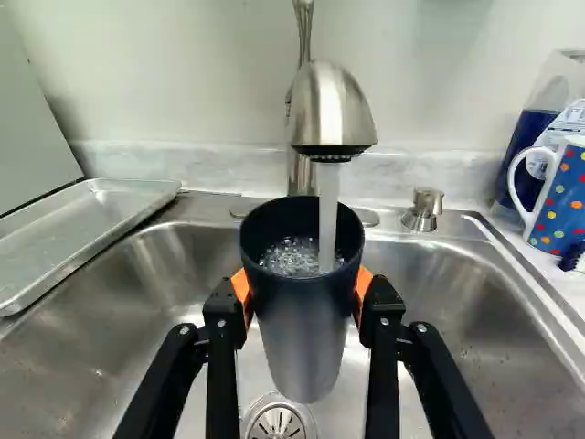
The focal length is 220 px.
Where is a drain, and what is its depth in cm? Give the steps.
Location: (272, 418)
Edge pixels: (246, 415), (311, 415)
Apparent span = 311 - 246 = 65 px
Physical span ≈ 9.8 cm
Distance from the camera = focal length * physical span / apparent span = 220 * 9.8 / 65 = 33.2 cm
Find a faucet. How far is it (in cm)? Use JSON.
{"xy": [330, 123], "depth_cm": 11.2}
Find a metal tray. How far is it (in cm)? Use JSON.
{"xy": [56, 233], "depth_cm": 34.2}
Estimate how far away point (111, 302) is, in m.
0.302
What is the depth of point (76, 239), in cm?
32.8
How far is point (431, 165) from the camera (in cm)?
38.5
